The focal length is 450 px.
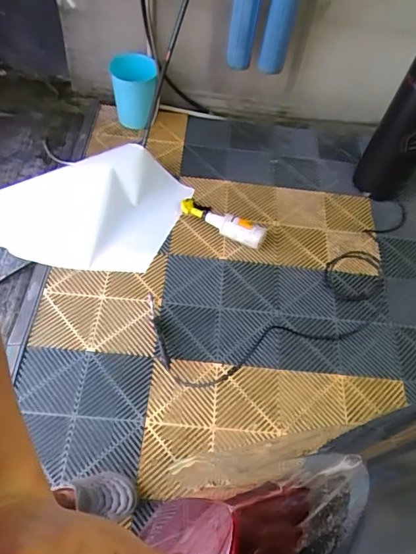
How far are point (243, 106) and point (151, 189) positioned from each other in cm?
56.4

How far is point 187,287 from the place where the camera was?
4.869 ft

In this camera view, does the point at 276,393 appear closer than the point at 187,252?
Yes

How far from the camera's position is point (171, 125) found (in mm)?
2033

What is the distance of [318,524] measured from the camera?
19.6 centimetres

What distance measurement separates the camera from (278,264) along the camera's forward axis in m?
1.518

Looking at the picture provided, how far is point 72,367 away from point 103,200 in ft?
2.173

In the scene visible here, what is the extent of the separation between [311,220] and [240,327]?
48.6cm

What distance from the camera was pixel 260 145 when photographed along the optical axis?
5.779 feet

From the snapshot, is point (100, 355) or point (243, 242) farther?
point (243, 242)

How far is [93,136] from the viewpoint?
6.404 ft

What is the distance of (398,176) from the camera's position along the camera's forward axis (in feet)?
5.144

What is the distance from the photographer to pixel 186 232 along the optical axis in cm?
161.6

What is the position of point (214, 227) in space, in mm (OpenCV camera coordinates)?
(22, -173, 1567)

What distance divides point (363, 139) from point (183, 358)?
107.4 cm

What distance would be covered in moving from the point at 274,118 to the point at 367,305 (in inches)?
34.82

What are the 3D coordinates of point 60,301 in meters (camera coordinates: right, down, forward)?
(-0.486, 0.081, 1.463)

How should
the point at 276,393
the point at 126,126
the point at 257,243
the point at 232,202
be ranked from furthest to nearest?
the point at 126,126, the point at 232,202, the point at 257,243, the point at 276,393

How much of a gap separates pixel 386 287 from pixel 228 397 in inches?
25.70

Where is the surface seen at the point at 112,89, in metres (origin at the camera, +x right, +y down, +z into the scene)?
(-0.420, -0.824, 1.951)

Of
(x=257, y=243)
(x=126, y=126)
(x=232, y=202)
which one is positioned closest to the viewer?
(x=257, y=243)

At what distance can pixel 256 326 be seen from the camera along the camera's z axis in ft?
4.614

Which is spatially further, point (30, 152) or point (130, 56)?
point (30, 152)
